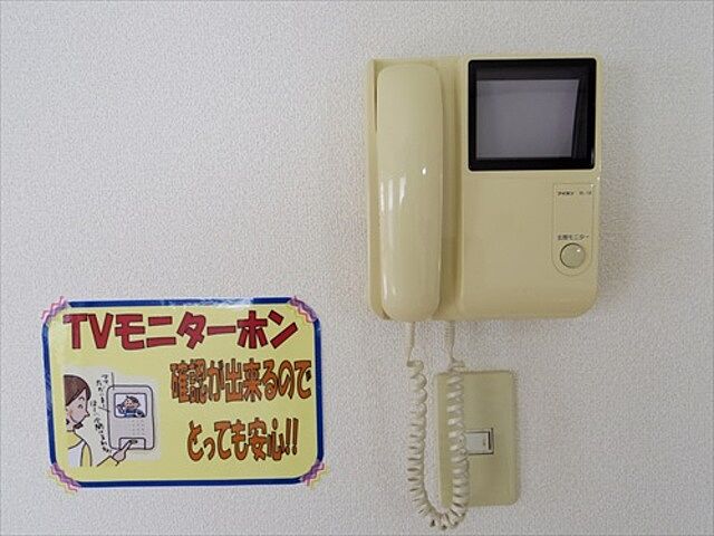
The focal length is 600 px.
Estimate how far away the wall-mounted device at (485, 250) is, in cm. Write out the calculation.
Edge pixels: (455, 56), (455, 526)
Physical size ≈ 38.9 cm
Size in pixels = 526 − 56 = 470 px
Distance = focal length × physical size ÷ size in pixels = 600 × 38.9 ÷ 470 = 49.7 cm
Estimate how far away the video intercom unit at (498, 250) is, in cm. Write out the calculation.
Edge pixels: (455, 57), (455, 525)
Physical size ≈ 38.7 cm
Size in pixels = 525 − 57 = 468 px
Distance = focal length × physical size ÷ size in pixels = 600 × 38.7 ÷ 468 = 49.6 cm
